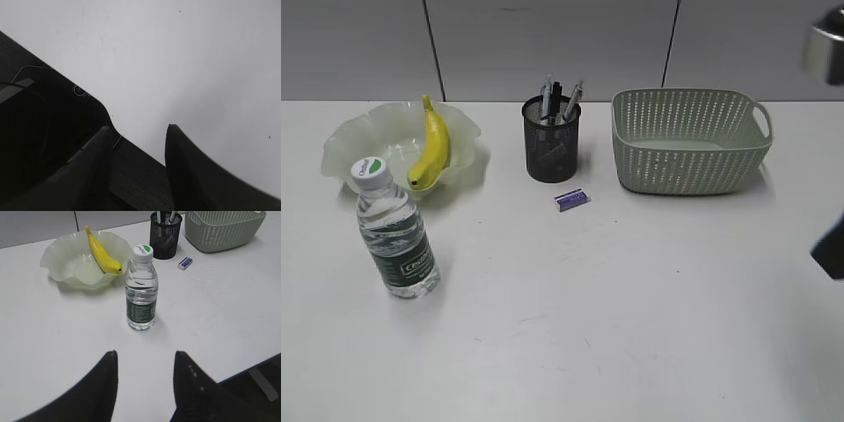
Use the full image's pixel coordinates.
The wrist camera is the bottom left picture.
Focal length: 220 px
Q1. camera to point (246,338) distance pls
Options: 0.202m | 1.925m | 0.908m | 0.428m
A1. 0.428m

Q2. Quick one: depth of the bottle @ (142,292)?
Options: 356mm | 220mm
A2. 356mm

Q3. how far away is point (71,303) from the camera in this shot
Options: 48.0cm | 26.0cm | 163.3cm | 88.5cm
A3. 48.0cm

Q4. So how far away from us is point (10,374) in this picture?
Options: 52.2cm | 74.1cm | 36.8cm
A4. 36.8cm

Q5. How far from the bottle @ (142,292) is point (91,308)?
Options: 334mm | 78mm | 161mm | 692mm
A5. 161mm

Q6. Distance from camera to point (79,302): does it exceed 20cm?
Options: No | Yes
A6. Yes

